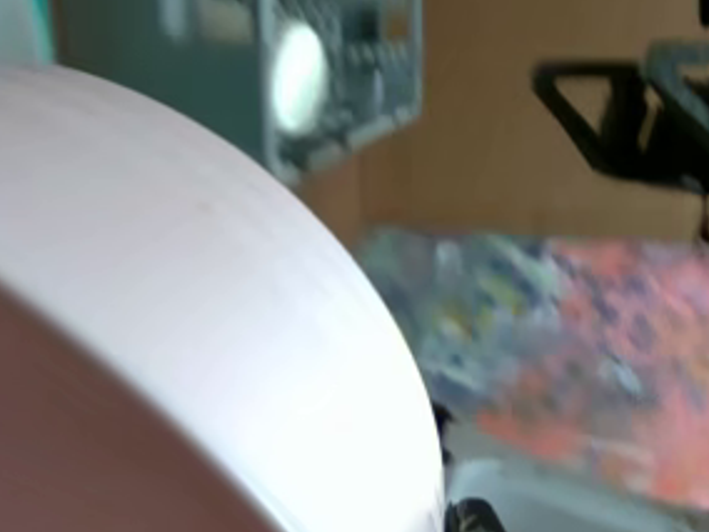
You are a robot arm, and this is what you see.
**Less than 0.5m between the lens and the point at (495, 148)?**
no

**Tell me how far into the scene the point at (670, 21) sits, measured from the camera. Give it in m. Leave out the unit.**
0.905

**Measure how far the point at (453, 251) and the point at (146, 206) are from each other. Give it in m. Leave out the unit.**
1.007

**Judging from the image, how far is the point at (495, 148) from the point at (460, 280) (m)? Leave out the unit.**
0.189

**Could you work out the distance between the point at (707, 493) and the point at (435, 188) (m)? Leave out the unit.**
0.576

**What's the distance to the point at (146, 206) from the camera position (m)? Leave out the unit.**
0.079

